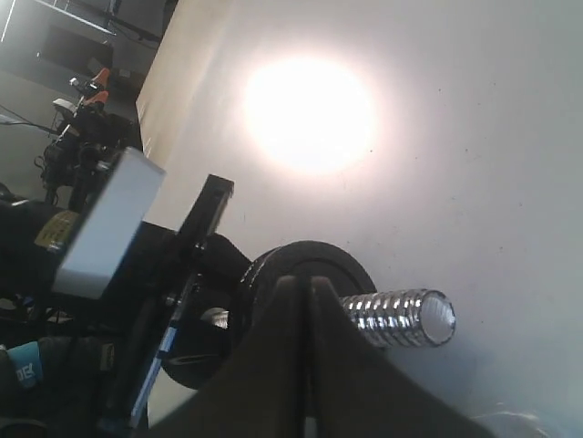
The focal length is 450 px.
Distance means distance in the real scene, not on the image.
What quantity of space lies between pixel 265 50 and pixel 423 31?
34.7cm

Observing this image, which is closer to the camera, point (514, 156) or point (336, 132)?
point (514, 156)

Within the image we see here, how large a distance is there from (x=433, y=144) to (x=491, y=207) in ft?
0.214

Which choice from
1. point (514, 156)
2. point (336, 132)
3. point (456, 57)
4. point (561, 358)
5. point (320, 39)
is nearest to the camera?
point (561, 358)

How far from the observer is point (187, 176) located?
0.740 m

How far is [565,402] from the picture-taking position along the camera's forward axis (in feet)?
0.531

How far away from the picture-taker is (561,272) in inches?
7.10

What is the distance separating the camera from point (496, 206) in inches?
8.56

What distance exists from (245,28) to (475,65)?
0.580 metres

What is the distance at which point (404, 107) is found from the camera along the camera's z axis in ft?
1.017

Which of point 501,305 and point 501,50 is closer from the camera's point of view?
point 501,305

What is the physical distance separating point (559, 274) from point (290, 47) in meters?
0.444

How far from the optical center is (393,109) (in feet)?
1.052

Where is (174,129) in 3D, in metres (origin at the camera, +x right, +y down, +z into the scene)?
(-0.253, -0.152, 0.982)

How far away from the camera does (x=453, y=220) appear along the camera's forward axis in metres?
0.237

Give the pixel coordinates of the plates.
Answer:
(310,260)

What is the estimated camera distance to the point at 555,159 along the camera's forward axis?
201mm

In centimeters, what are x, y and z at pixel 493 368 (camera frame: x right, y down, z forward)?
(8.4, 7.0, 18.9)
